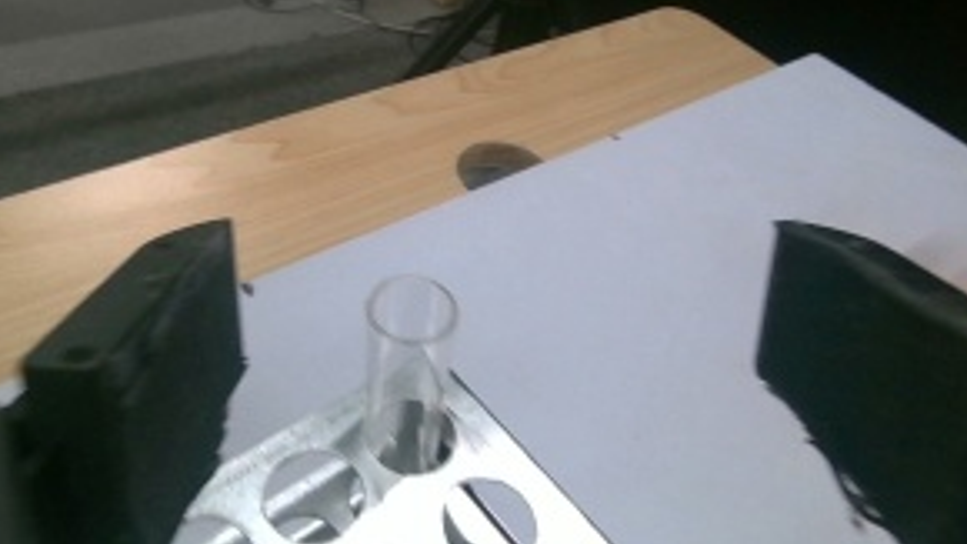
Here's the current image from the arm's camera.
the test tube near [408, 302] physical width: 14 mm
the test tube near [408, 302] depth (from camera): 127 mm
